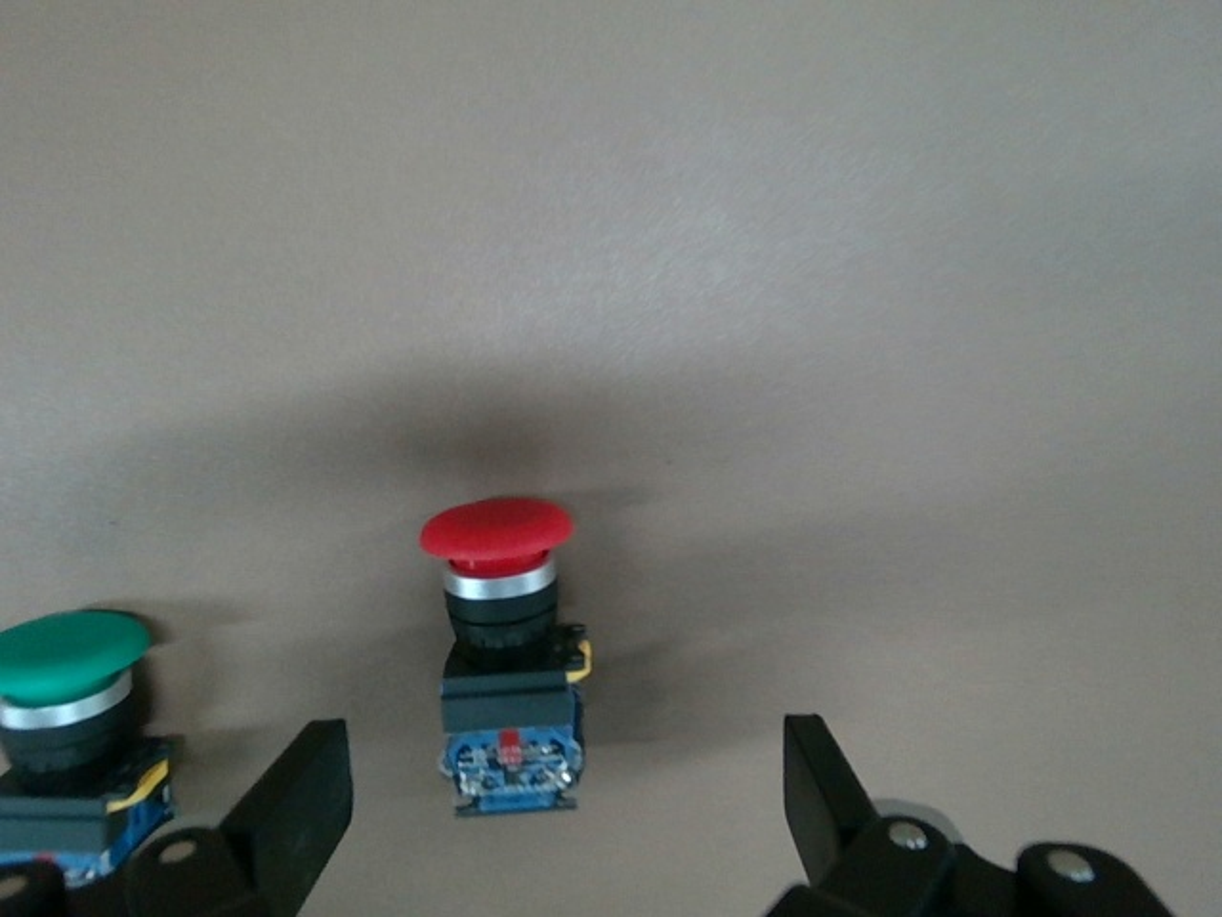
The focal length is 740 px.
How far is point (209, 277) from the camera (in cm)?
19.8
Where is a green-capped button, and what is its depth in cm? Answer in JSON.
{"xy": [62, 658], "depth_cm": 19.1}
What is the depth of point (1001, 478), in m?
0.216
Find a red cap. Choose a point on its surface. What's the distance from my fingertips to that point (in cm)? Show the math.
Where the fingertips would meet: pixel (566, 730), depth ≈ 16.4 cm
Red cap: pixel (503, 535), depth ≈ 19.1 cm
Forward = object depth − fingertip depth = 19.1 − 16.4 = 2.7 cm
Right of the fingertips ≈ -1.8 cm
Down from the fingertips ≈ -4.1 cm
Straight-line distance = √(forward² + right² + down²) = √(2.7² + (-1.8)² + (-4.1)²) = 5.2 cm
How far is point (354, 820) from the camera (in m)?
0.223
